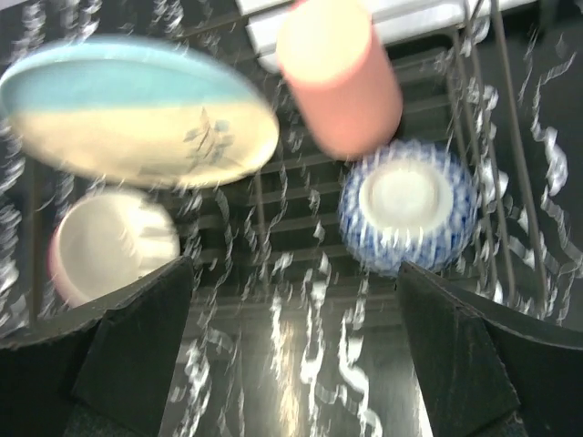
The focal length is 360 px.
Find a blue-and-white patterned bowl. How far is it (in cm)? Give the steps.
Pixel: (407, 207)
Endpoints: (339, 208), (476, 208)
Apparent size = 476 − 339 = 137 px
Physical size ≈ 10.6 cm
Distance from the camera = focal length × physical size / apparent size = 360 × 10.6 / 137 = 27.9 cm
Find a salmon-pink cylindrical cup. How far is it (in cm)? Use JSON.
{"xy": [332, 59], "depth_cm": 21.1}
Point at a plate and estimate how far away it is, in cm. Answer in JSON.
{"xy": [137, 111], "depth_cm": 26.8}
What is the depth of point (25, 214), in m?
0.49
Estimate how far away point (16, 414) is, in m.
0.06
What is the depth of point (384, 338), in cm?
33.1
